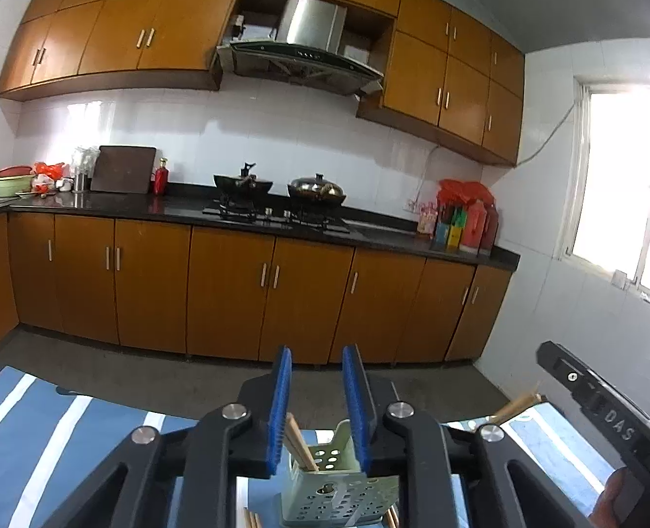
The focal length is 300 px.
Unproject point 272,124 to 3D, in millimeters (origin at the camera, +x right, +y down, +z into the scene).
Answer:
(-314, -853, 1681)

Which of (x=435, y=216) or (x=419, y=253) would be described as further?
(x=435, y=216)

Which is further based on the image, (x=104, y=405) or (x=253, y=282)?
(x=253, y=282)

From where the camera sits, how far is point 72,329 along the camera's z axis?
1170 millimetres

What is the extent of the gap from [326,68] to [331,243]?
91.4 centimetres

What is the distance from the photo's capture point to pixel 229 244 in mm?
1275

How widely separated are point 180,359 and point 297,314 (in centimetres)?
68.3

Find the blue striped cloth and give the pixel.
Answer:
(24, 451)

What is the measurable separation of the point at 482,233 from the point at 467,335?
677 millimetres

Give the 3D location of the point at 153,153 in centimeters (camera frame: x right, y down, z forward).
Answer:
(-101.4, -68.0, 150.7)

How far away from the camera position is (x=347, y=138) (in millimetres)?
1815

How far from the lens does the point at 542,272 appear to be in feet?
4.973

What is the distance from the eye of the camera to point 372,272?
1488 millimetres

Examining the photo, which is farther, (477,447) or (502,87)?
(502,87)

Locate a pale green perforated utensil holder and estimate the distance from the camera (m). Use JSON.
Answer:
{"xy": [338, 498], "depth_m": 0.227}

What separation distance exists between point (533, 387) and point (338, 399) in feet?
4.013

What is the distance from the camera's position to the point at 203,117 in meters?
1.566

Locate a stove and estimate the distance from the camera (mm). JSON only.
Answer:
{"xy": [279, 206], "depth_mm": 1602}

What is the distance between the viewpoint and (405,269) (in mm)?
1530

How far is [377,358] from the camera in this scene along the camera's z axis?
1673 mm
